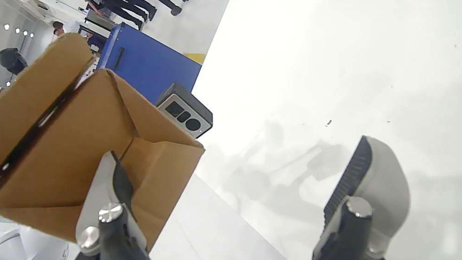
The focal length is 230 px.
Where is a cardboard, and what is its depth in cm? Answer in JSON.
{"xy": [45, 187], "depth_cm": 10.6}
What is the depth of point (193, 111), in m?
0.26
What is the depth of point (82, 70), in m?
0.11
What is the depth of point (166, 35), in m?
3.23
